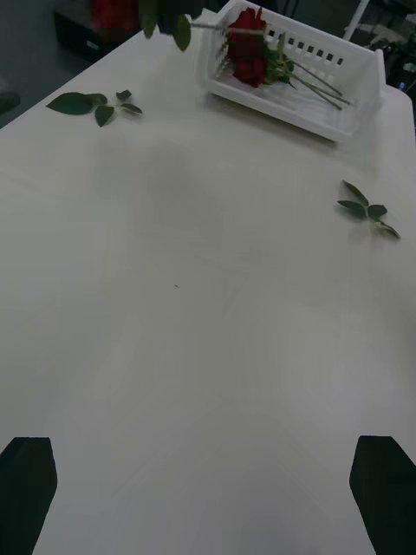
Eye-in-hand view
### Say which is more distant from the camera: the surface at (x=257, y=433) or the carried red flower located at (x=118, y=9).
The carried red flower located at (x=118, y=9).

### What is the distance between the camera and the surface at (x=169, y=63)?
Around 0.757m.

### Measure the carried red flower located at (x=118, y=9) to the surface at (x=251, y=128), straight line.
Around 0.329m.

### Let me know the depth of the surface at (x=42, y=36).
Around 2.143m.

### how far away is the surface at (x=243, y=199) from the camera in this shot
Around 0.560m.

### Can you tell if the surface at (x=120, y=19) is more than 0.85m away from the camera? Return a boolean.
False

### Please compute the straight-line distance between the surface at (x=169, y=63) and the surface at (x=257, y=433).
Around 0.772m.

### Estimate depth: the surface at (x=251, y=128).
Around 0.685m.

